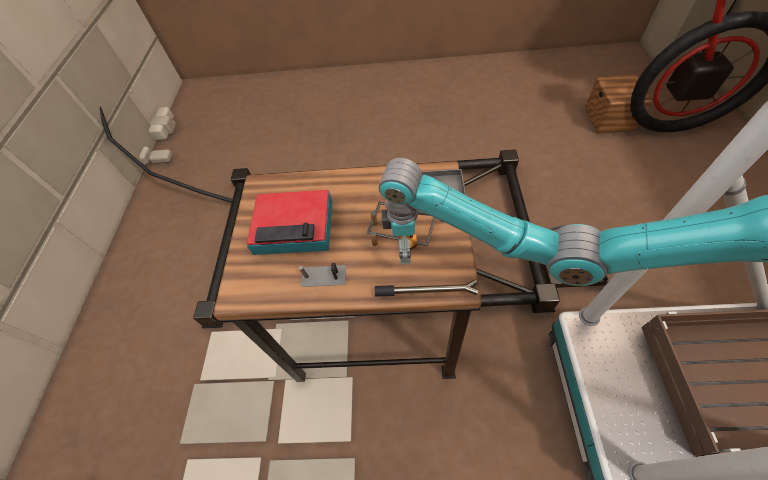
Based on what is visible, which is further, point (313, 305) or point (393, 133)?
point (393, 133)

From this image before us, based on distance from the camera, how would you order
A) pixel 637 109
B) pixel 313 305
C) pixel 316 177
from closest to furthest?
pixel 313 305
pixel 316 177
pixel 637 109

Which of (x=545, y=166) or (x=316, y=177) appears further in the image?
(x=545, y=166)

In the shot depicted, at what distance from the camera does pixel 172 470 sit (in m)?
1.52

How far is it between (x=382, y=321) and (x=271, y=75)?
85.32 inches

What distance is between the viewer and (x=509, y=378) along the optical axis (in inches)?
63.29

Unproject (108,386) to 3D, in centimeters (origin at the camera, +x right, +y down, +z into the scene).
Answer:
(-122.3, 65.0, 172.1)

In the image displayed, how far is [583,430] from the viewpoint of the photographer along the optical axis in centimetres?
133.8

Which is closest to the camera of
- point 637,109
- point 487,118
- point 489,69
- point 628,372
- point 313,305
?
point 313,305

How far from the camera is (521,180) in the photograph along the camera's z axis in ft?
7.17

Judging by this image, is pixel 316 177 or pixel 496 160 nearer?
pixel 316 177

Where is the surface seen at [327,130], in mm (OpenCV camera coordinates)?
(-371, -720, 2548)

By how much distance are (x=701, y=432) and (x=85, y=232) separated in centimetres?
270.0

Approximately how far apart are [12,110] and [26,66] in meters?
0.23

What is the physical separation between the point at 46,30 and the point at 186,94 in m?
1.07

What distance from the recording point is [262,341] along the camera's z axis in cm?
122.2

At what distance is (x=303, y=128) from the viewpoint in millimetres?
2578

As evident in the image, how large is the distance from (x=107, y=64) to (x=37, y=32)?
42.7 cm

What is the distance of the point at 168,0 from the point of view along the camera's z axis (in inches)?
99.79

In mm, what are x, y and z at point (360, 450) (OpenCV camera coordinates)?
(-91, 817, 1504)

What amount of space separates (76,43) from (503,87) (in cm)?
249.6

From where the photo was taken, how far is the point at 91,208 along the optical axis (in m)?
2.04

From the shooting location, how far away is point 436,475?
143.9 cm
